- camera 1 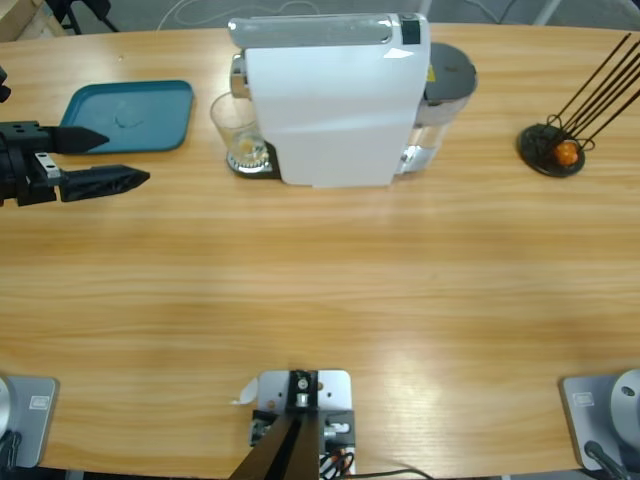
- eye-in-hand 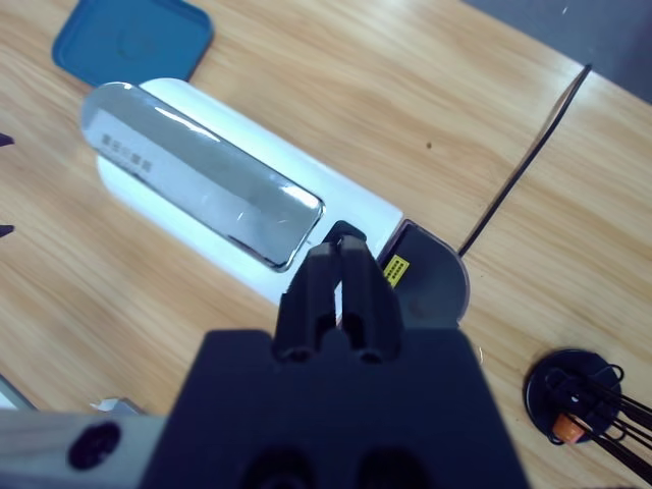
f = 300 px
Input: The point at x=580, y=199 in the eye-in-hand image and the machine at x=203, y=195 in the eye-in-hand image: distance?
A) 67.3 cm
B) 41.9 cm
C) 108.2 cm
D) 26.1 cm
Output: B
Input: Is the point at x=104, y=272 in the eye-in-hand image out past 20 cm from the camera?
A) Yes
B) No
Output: A
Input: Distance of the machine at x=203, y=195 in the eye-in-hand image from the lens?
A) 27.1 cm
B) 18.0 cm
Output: B
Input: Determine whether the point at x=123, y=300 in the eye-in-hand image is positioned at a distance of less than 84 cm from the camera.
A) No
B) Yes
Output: B
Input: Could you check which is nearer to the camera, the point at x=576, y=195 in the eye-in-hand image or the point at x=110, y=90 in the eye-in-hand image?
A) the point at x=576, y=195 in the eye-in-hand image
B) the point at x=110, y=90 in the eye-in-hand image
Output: B
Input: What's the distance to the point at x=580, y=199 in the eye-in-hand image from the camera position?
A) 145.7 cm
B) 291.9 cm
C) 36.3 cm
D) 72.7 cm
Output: C
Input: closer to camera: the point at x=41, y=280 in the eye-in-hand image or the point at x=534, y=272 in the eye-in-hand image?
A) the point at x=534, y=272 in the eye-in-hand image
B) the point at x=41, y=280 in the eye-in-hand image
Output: A
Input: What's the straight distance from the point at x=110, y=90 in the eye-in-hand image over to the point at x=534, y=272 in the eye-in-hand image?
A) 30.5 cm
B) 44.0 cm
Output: B
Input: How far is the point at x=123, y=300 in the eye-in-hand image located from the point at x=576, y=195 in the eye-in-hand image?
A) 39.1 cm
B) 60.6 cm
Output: B
